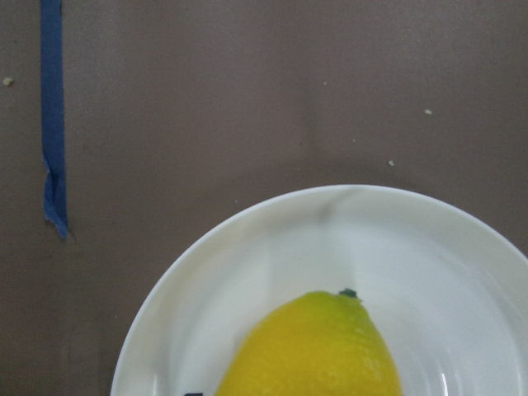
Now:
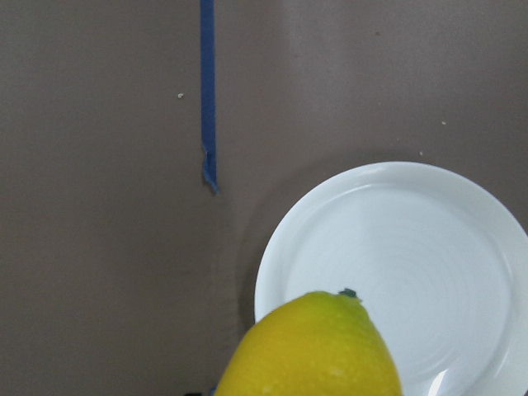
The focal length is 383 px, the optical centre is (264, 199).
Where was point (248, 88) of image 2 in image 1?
[114, 68]
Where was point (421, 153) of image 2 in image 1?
[392, 163]
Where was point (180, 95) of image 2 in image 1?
[8, 80]
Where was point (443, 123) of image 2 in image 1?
[427, 112]
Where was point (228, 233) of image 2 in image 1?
[87, 300]
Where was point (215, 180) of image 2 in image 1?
[64, 216]
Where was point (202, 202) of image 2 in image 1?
[44, 252]
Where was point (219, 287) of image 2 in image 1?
[73, 386]
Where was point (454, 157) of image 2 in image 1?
[444, 168]
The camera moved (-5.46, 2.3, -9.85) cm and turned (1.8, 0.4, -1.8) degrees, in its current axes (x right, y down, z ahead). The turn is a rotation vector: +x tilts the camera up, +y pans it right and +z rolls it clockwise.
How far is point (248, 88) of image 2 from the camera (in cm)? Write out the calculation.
Same point in image 1: (114, 68)
Lens distortion: small
Corrected for the turn = (114, 68) rotated by (-1.8, -0.4, 1.8) degrees = (116, 76)
Parallax in x = 116 - 248 = -132 px
Pixels from centre = 116 - 264 = -148 px
Depth = (focal length * move right - pixels from centre * move ahead) / parallax = (383 * (-5.46) - (-148) * (-9.85)) / (-132) = (-2091.18 - 1457.8) / (-132) = -3548.98 / (-132) = 26.9 cm
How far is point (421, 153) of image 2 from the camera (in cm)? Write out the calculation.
Same point in image 1: (392, 163)
Lens distortion: small
Corrected for the turn = (392, 163) rotated by (-1.8, -0.4, 1.8) degrees = (390, 179)
Parallax in x = 390 - 421 = -31 px
Pixels from centre = 390 - 264 = 126 px
Depth = (focal length * move right - pixels from centre * move ahead) / parallax = (383 * (-5.46) - 126 * (-9.85)) / (-31) = (-2091.18 - (-1241.1)) / (-31) = -850.08 / (-31) = 27.4 cm
